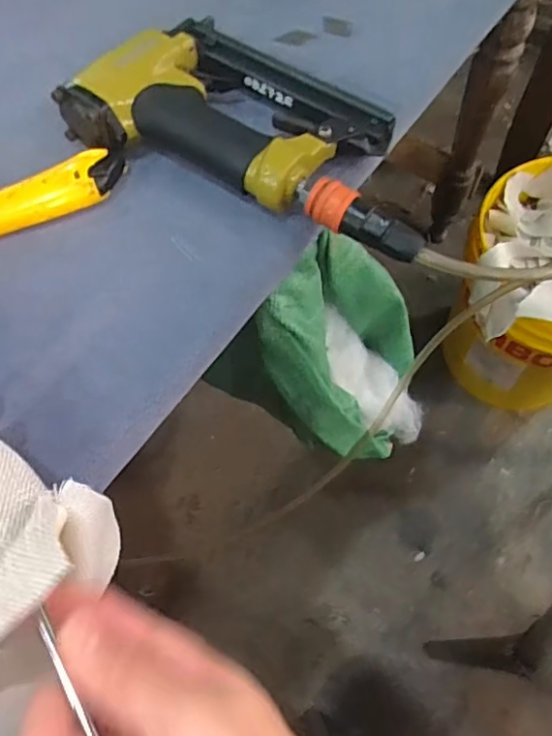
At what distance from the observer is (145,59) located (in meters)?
0.395

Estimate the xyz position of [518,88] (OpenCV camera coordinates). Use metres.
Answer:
(0.507, -0.584, 1.199)

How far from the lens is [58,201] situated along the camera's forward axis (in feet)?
1.241

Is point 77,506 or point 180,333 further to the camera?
point 180,333

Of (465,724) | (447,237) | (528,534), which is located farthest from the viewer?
(447,237)

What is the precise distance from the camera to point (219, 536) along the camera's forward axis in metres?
1.056

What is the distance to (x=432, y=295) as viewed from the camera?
1186mm

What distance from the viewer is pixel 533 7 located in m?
0.839

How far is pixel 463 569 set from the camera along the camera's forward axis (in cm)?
103.6

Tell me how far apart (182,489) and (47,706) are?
874mm

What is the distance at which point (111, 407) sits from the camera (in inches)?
12.92

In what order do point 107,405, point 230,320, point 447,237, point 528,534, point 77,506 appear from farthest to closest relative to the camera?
point 447,237 > point 528,534 > point 230,320 > point 107,405 > point 77,506

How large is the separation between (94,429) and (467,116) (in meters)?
0.988

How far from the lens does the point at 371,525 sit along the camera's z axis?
42.47 inches

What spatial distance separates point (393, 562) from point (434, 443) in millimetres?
247

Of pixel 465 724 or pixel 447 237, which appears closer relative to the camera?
pixel 465 724

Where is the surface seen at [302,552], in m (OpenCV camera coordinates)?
(0.049, 0.338, 1.051)

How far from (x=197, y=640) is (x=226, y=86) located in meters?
0.365

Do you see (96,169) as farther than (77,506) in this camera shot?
Yes

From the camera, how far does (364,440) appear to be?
2.238ft

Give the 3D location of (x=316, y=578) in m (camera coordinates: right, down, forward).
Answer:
(0.072, 0.379, 1.033)

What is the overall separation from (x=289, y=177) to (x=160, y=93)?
110mm

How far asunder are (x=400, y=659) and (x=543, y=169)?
33.58 inches
